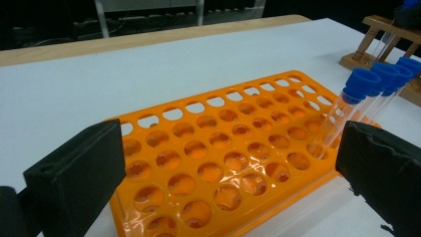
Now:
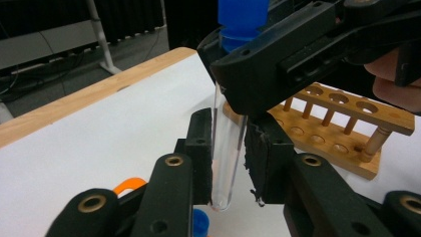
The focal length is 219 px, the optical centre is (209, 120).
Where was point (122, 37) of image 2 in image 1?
[213, 10]
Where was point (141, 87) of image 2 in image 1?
[270, 32]
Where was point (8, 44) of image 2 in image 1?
out of view
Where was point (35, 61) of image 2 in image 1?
[139, 13]
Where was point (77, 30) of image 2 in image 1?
out of view
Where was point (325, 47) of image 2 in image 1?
moved
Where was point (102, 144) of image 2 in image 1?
[245, 58]
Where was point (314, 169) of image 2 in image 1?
on the gripper
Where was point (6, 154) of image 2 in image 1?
[176, 45]
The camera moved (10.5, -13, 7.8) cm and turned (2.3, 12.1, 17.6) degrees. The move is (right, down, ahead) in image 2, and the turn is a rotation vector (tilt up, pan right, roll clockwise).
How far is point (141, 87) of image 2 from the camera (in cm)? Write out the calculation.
Same point in image 1: (270, 32)
Lens distortion: small
With the camera's turn undone = (270, 32) rotated by (-2.3, -12.1, -17.6) degrees = (196, 37)
Disparity in x = 196 - 141 = 55 px
Pixels from centre = 196 - 209 = -13 px
Depth = (focal length × move right - pixels from centre × move ahead) / disparity = (219 × 10.5 - (-13) × 7.8) / 55 = (2299.5 - (-101.4)) / 55 = 2400.9 / 55 = 43.7 cm
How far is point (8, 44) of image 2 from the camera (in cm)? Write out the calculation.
Same point in image 1: out of view, so can't triangulate
Estimated depth ≈ 126.7 cm
